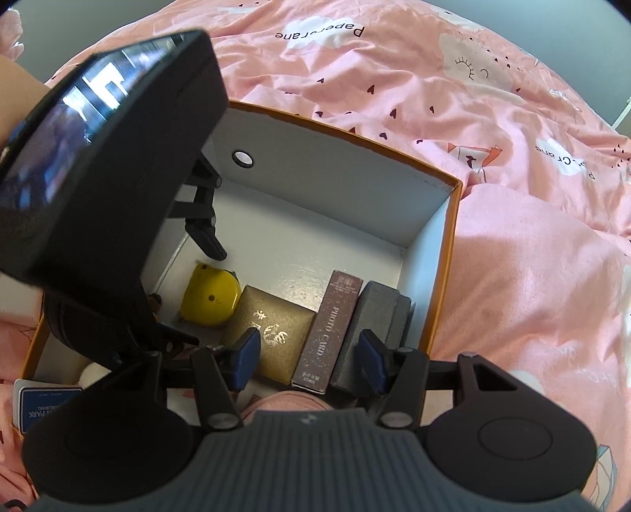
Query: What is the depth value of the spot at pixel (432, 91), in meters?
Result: That's 0.36 m.
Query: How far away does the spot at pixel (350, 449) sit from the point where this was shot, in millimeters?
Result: Somewhere near 47 mm.
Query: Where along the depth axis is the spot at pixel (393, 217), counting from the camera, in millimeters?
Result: 248 mm or so.
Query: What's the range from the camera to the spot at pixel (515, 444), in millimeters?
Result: Roughly 42 mm from the viewpoint.
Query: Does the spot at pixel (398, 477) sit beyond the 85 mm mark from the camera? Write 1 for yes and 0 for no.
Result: 0
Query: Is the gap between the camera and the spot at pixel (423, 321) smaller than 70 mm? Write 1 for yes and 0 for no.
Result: 0
